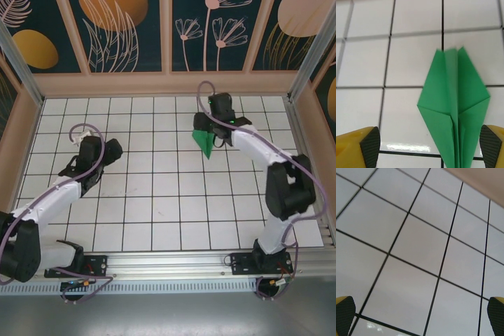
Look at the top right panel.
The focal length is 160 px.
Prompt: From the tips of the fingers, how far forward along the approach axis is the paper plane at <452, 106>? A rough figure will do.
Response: 11 centimetres.

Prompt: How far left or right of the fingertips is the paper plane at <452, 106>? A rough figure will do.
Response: Right by 3 centimetres.

